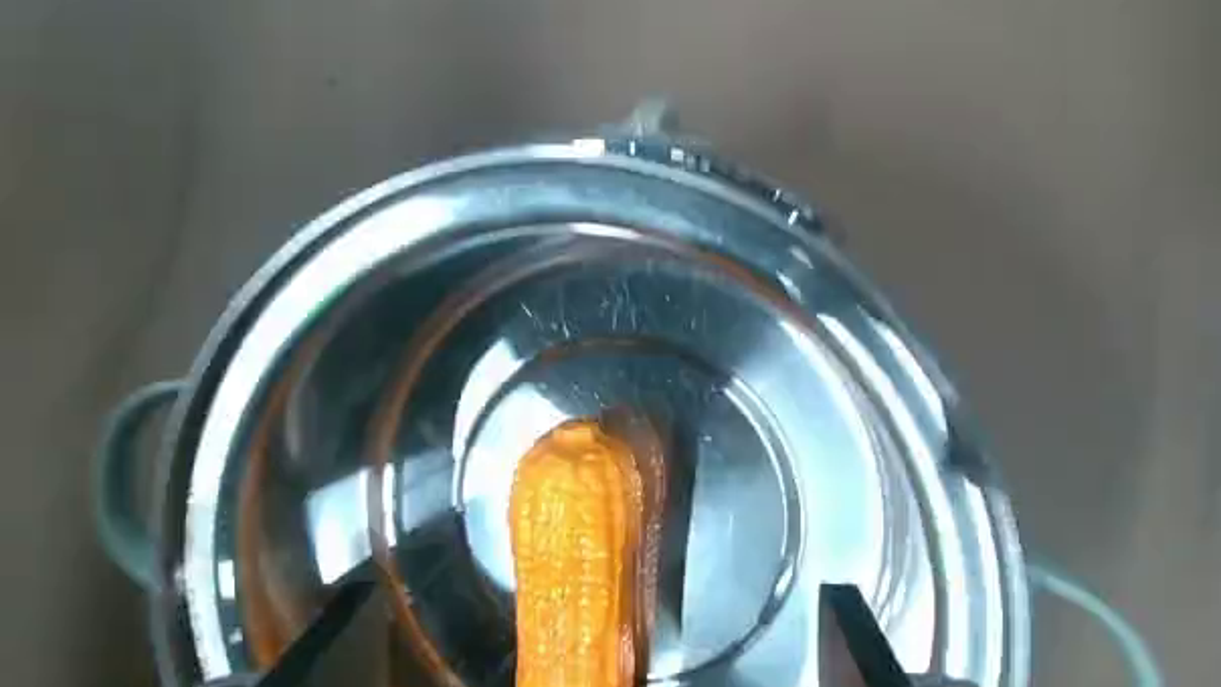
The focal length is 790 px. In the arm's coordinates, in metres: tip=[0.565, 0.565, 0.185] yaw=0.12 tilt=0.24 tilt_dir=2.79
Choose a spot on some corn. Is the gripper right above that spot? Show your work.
Corn: at (579, 611)
Spot straight below the gripper: (708, 461)
Gap right in the image: about -0.035 m
Gap up in the image: about -0.042 m
Image right, in the arm's axes = (cos(yaw), sin(yaw)) = (cos(0.12), sin(0.12)) = (0.993, 0.120)
Image up, in the arm's axes = (-sin(yaw), cos(yaw)) = (-0.120, 0.993)
Move = gap right * image right + gap up * image up = -0.035 * (0.993, 0.120) + (-0.042) * (-0.120, 0.993) = (-0.030, -0.046) m
New position = tip + move = (0.565, 0.565) + (-0.030, -0.046) = (0.535, 0.519) m
Distance to move = sqrt((-0.030)^2 + (-0.046)^2) = 0.055 m
Lined up (within 0.02 m)? 0.055 >= 0.02, so no
